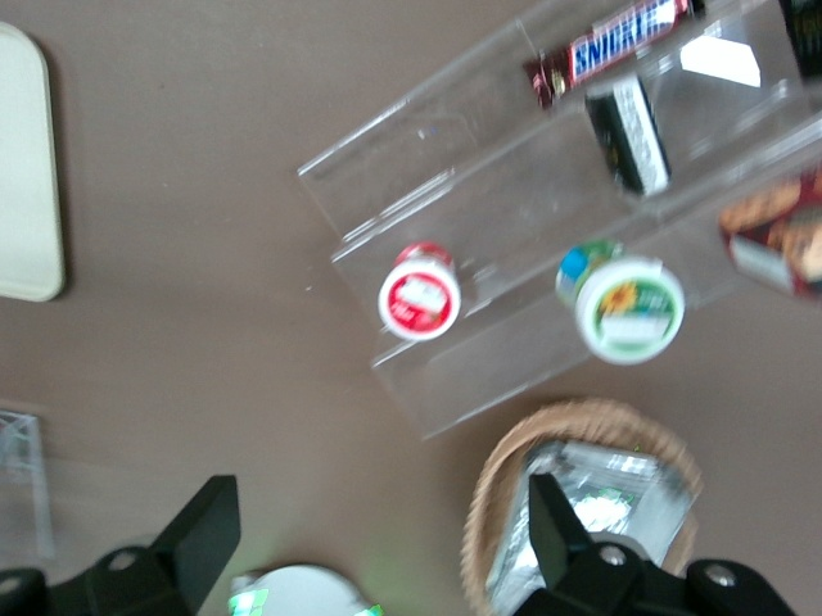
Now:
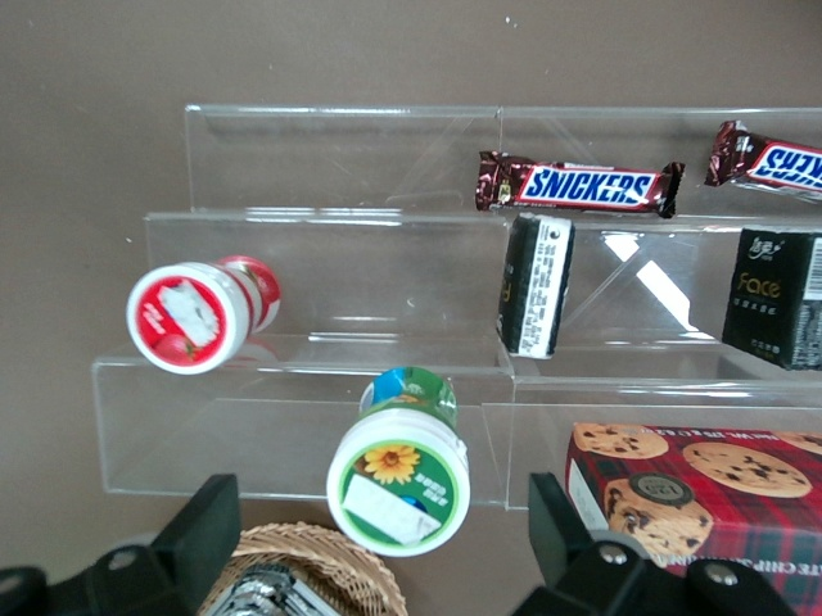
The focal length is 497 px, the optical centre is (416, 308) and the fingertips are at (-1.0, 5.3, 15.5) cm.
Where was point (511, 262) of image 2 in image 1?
[605, 134]
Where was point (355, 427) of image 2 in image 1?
[582, 294]
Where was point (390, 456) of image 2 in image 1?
[617, 296]
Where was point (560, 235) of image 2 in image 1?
[633, 91]
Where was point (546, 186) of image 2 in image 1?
[589, 58]
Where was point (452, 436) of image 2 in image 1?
[648, 261]
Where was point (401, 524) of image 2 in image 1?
[645, 332]
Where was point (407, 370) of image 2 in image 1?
[577, 248]
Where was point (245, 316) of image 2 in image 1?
[453, 277]
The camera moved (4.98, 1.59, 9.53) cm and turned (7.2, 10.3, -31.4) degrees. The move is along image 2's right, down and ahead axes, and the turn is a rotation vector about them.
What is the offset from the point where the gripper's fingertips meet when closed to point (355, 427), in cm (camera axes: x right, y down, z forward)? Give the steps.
Match in image 1: (582, 294)
Lens distortion: small
With the camera's turn undone = (582, 294) rotated by (-7.2, -10.3, 31.4) degrees = (460, 416)
Disparity in x = 460 − 355 = 105 px
Pixels from centre = 460 − 416 = 44 px
Depth = (focal length × move right − pixels from centre × move ahead) ÷ disparity = (497 × 4.98 − 44 × 9.53) ÷ 105 = (2475.06 − 419.32) ÷ 105 = 2055.74 ÷ 105 = 19.6 cm
Right of the camera = (x − centre x) × depth ÷ focal length = (355 − 416) × 19.6 ÷ 497 = -2.4 cm
Down from the camera = (y − centre y) × depth ÷ focal length = (427 − 308) × 19.6 ÷ 497 = 4.7 cm
Offset = (right, down, depth) − fingertips = (-2.4, 4.7, 19.6) − (-1.0, 5.3, 15.5) = (-1.4, -0.6, 4.1) cm
Would the fingertips close on that exact spot? no
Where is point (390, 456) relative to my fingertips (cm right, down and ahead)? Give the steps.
Match in image 1: (617, 296)
Lens distortion: small
With the camera's turn undone = (617, 296) rotated by (-7.2, -10.3, 31.4) degrees = (487, 435)
Disparity in x = 487 − 390 = 97 px
Pixels from centre = 487 − 416 = 71 px
Depth = (focal length × move right − pixels from centre × move ahead) ÷ disparity = (497 × 4.98 − 71 × 9.53) ÷ 97 = (2475.06 − 676.63) ÷ 97 = 1798.43 ÷ 97 = 18.5 cm
Right of the camera = (x − centre x) × depth ÷ focal length = (390 − 416) × 18.5 ÷ 497 = -1.0 cm
Down from the camera = (y − centre y) × depth ÷ focal length = (456 − 308) × 18.5 ÷ 497 = 5.5 cm
Offset = (right, down, depth) − fingertips = (-1.0, 5.5, 18.5) − (-1.0, 5.3, 15.5) = (0.0, 0.2, 3.0) cm
Would the fingertips close on that exact spot? no
